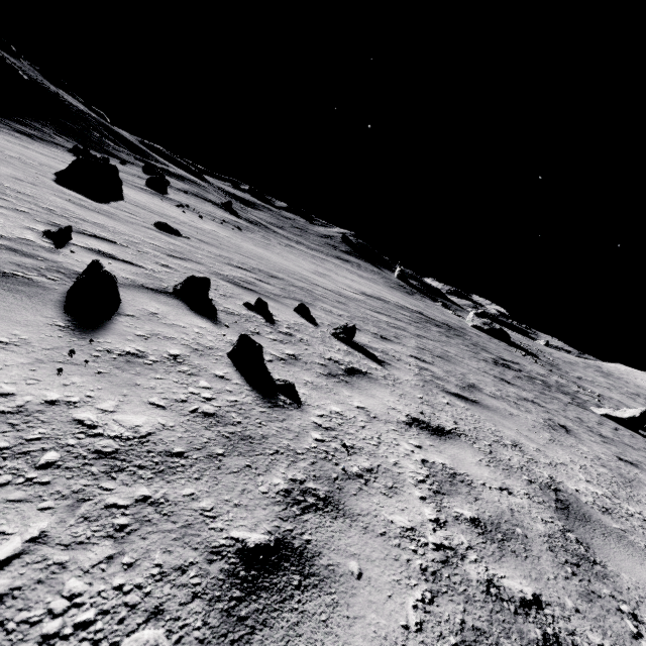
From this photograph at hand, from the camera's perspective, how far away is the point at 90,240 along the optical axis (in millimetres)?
4258

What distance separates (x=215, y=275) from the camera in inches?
232

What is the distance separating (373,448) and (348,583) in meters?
1.05

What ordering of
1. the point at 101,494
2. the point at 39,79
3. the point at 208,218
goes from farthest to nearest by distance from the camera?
the point at 39,79 → the point at 208,218 → the point at 101,494

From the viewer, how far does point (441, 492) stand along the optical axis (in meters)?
1.93

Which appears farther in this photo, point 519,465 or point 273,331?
point 273,331

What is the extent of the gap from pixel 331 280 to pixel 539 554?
1884 centimetres

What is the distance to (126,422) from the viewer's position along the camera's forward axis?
137 centimetres

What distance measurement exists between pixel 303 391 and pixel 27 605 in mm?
1892

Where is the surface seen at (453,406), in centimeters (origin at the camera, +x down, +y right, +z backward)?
(110, 172, -426)

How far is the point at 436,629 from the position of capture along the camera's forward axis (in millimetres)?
1059

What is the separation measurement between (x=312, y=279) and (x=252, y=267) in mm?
5997

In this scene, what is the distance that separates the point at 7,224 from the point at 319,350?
356cm

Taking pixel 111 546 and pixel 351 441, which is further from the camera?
pixel 351 441

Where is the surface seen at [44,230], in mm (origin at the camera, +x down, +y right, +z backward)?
(-1042, -3136, -3643)

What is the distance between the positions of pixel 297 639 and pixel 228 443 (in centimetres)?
80

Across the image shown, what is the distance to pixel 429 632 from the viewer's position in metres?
1.04

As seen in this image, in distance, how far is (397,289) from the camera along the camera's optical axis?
184 feet

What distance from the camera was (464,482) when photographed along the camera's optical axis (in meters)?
2.19

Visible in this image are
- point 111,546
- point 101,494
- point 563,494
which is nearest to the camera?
point 111,546

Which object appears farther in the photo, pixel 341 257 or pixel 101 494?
pixel 341 257

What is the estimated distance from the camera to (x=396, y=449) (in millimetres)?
2232

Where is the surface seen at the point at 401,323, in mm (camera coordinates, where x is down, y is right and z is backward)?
(22, 3385, -13977)
